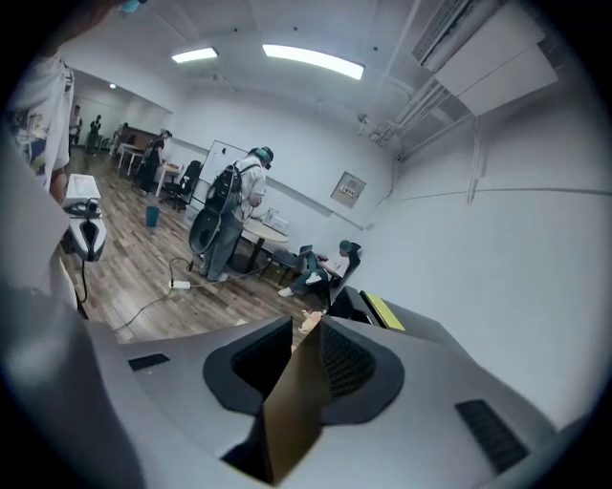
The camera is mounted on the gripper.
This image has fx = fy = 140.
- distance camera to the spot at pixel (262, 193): 1.40 metres
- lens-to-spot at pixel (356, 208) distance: 2.55 metres
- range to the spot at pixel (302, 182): 2.54 metres
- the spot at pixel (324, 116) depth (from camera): 2.20 metres
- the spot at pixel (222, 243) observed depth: 1.43 metres
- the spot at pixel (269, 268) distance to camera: 2.56 metres
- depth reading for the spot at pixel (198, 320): 1.05 metres
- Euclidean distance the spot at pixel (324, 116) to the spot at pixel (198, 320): 3.62 metres
